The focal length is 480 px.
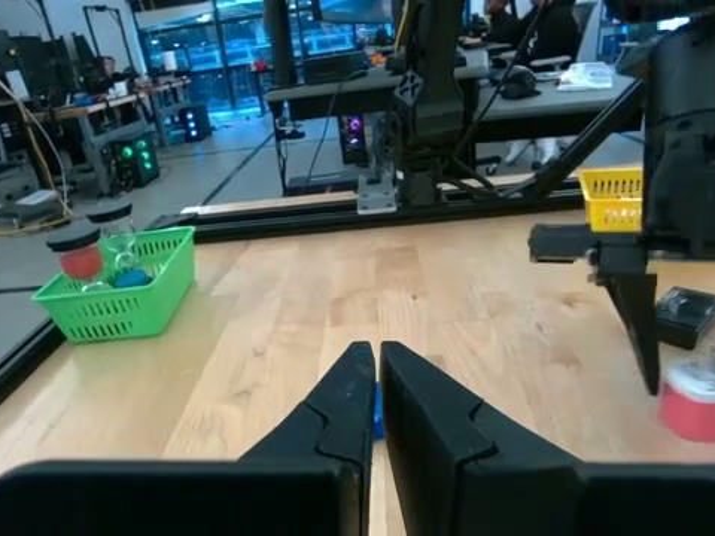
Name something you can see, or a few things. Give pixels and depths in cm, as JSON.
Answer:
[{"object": "small block", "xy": [703, 402], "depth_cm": 26.4}]

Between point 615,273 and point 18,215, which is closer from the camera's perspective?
point 615,273

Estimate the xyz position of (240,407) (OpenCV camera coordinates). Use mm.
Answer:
(-83, 98, 333)

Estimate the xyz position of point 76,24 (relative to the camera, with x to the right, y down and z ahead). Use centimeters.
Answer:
(-225.3, -195.4, 371.5)

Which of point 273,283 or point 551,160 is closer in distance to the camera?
point 273,283

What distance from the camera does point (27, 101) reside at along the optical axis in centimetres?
330.0

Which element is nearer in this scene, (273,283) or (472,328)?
(472,328)

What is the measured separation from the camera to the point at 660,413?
0.289m

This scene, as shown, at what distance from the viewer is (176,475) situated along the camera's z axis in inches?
1.35

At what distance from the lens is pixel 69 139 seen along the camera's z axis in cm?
363.0

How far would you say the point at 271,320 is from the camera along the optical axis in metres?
0.438

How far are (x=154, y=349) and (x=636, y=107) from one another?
22.66 inches

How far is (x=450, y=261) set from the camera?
0.512m

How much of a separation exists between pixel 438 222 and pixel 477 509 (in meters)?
0.576

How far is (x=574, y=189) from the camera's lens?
24.31 inches

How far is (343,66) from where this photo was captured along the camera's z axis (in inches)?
41.57

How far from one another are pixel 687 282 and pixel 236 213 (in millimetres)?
539

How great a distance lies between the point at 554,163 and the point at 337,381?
0.587m
